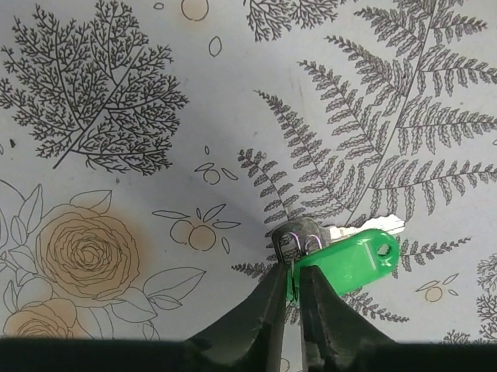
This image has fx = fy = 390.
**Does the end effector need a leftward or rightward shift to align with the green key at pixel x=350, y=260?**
right

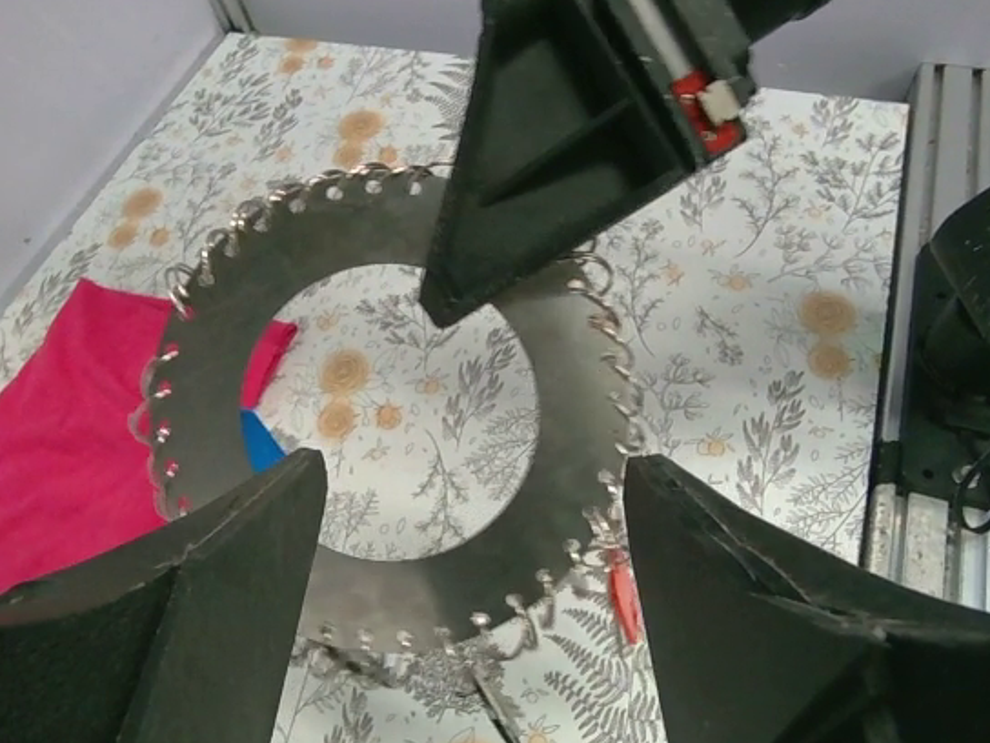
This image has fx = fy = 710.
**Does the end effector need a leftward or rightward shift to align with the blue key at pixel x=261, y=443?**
left

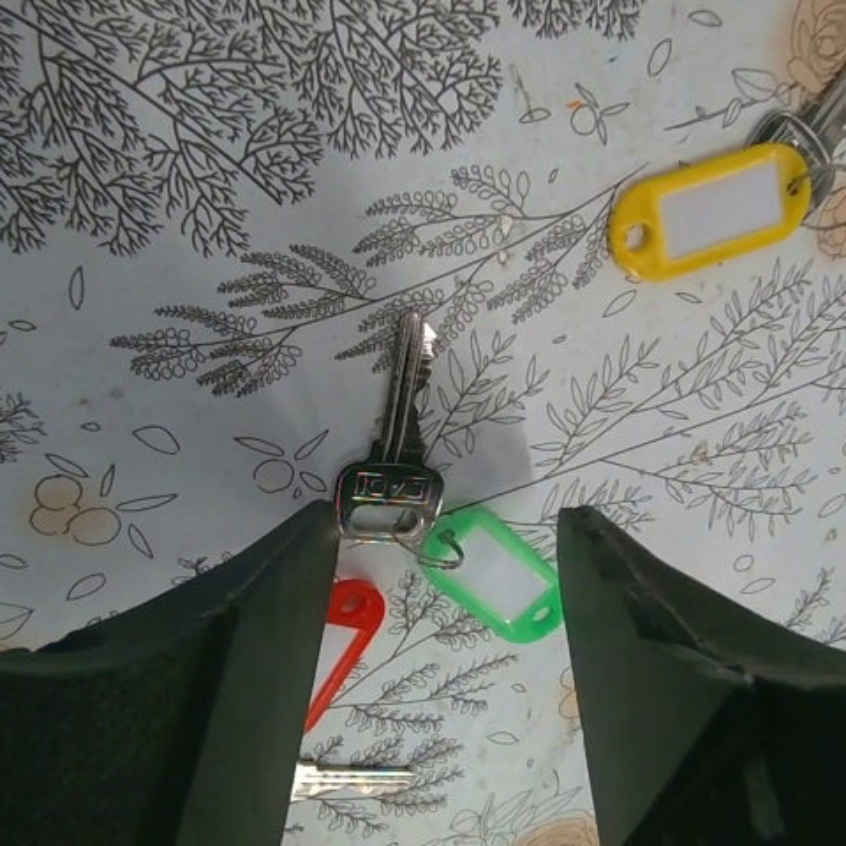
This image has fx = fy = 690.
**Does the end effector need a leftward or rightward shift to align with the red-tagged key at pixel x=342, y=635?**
left

